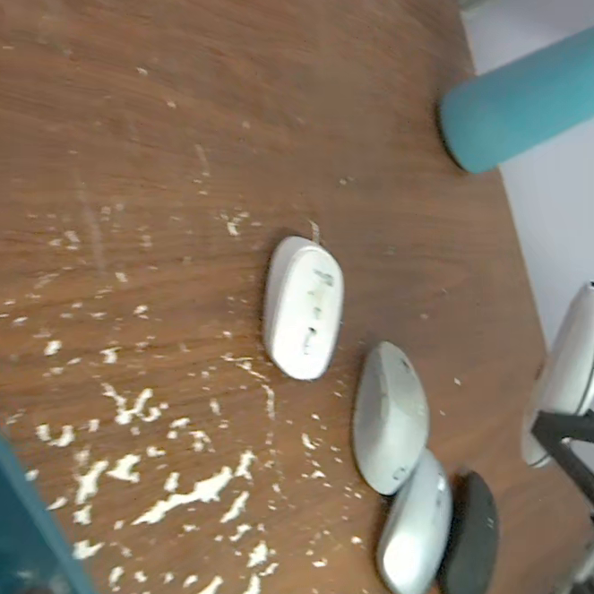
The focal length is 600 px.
**Question:** Check whether the white mouse at [389, 426] measures more than 1 inch from side to side.
**Answer:** yes

**Question:** If I'm looking through this camera, how far away is the white mouse at [389, 426]?
**Answer:** 17.3 inches

